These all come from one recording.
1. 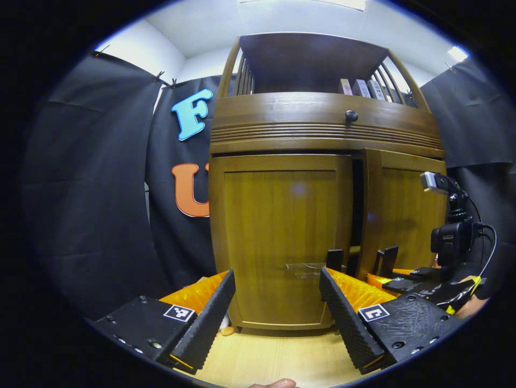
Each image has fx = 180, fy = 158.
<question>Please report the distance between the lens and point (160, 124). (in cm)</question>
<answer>68.6</answer>
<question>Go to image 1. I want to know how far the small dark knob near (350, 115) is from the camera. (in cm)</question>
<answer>24.6</answer>
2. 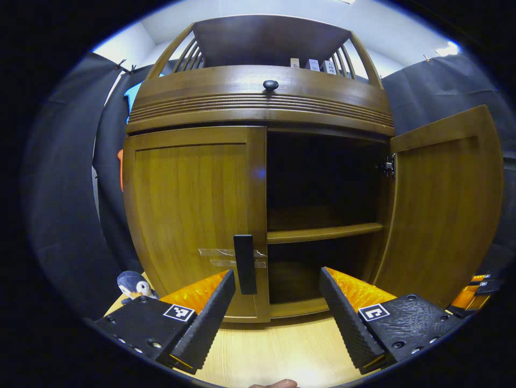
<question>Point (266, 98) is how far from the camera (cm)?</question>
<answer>24.1</answer>
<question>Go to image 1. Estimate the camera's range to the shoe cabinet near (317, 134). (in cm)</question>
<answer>27.0</answer>
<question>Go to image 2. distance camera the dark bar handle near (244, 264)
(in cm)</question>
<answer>25.7</answer>
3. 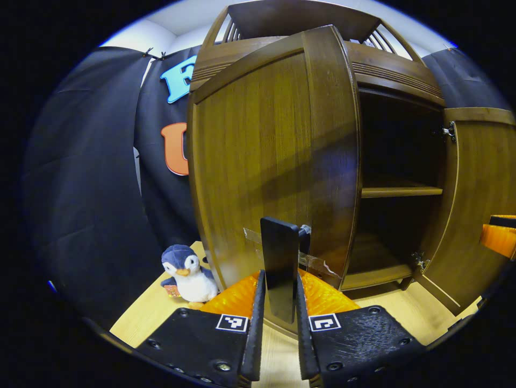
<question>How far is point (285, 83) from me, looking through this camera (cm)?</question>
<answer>11.5</answer>
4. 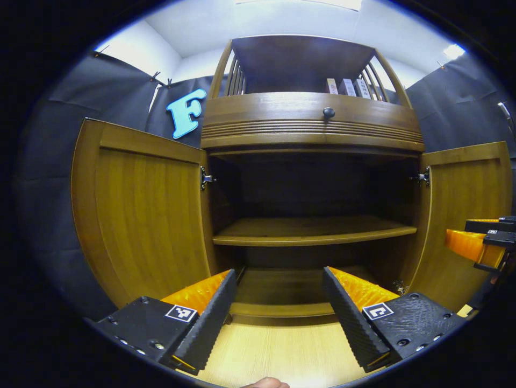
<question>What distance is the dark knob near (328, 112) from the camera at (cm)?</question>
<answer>28.4</answer>
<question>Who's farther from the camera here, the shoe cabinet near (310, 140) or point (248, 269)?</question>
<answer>point (248, 269)</answer>
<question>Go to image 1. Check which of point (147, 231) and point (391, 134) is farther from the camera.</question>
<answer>point (147, 231)</answer>
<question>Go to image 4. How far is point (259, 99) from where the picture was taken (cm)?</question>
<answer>31.7</answer>
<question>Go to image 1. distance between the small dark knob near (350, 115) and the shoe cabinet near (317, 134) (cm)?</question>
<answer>8.0</answer>
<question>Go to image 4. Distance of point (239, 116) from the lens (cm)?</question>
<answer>31.9</answer>
